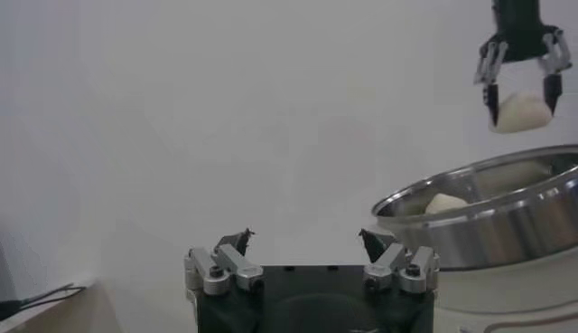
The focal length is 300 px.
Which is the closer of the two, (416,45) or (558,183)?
(558,183)

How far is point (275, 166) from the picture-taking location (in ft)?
2.037

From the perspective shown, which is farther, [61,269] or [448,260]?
[61,269]

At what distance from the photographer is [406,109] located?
2.016 ft

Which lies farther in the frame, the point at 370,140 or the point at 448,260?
the point at 370,140

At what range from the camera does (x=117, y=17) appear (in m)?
0.603

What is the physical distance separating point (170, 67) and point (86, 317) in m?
0.553

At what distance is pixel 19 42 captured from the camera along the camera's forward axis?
60.3 centimetres

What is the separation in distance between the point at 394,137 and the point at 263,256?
37.0 centimetres

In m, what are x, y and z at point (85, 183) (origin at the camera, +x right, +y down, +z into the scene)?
(-0.430, 0.032, 0.617)

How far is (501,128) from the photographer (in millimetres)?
417

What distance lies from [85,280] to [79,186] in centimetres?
19.8

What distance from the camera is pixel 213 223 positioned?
62.3 cm

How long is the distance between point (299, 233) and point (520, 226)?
401 millimetres

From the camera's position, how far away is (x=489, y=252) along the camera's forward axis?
31.0 centimetres

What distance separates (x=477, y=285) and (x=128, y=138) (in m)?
0.644

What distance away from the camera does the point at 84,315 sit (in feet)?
2.042

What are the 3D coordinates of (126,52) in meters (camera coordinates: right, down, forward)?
(-0.337, -0.237, 0.607)

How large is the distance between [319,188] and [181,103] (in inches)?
13.24

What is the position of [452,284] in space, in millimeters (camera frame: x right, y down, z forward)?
(187, 134, 339)

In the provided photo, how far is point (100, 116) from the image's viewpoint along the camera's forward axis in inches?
24.10
